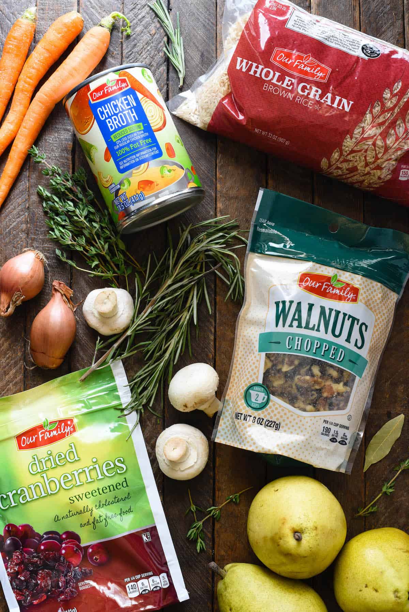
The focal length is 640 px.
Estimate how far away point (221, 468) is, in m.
0.560
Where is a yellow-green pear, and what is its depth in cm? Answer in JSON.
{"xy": [296, 526], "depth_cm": 48.4}
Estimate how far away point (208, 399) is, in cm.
53.4
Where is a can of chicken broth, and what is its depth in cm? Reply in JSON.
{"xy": [133, 147], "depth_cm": 51.3}
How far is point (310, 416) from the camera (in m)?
0.518
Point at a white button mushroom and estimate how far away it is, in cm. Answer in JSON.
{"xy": [181, 451], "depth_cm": 52.0}
